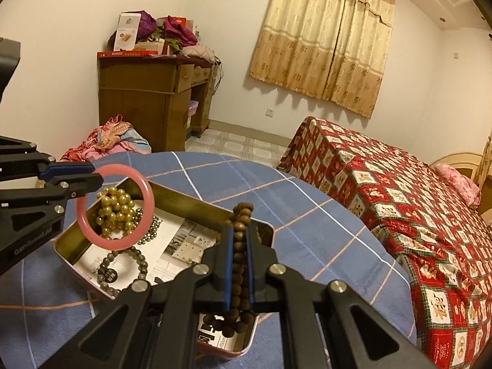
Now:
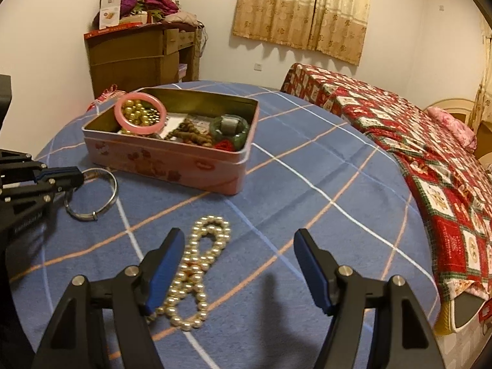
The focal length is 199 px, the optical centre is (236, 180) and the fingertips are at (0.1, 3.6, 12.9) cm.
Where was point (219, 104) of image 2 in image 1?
[224, 215]
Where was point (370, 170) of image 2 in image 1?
[380, 303]
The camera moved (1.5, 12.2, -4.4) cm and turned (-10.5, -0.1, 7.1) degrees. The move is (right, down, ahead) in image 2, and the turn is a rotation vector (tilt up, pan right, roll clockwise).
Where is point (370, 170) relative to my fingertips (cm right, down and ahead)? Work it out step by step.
Match in image 1: (380, 303)
Lens distortion: too large to triangulate
Estimated depth ~ 24.6 cm
Right of the camera ~ 19.9 cm
Down from the camera ~ -1.6 cm
Offset = (right, down, depth) - fingertips = (19.9, -1.6, 24.6) - (0.1, 3.6, 12.9) = (19.8, -5.2, 11.7) cm
Would closing now pinch that exact spot? no
